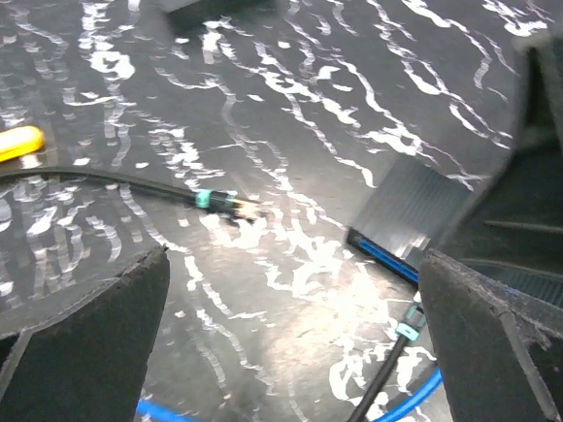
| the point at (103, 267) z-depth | 11 in |
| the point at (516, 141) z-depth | 6 in |
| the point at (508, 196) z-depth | 7 in |
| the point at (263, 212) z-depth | 12 in |
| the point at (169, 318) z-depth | 11 in |
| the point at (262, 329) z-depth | 10 in |
